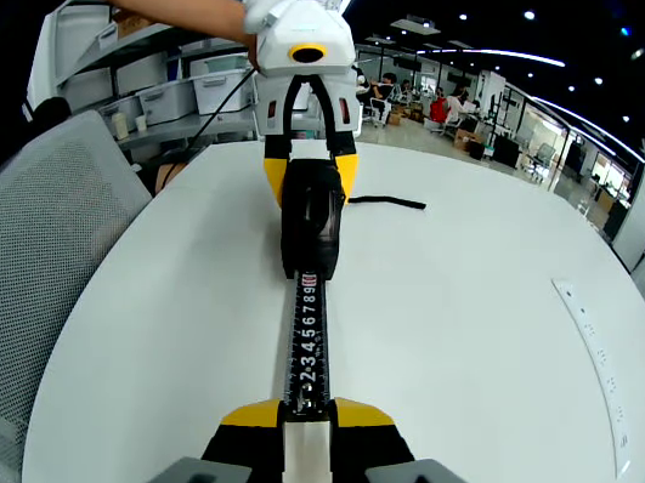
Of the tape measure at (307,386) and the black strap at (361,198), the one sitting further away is the black strap.
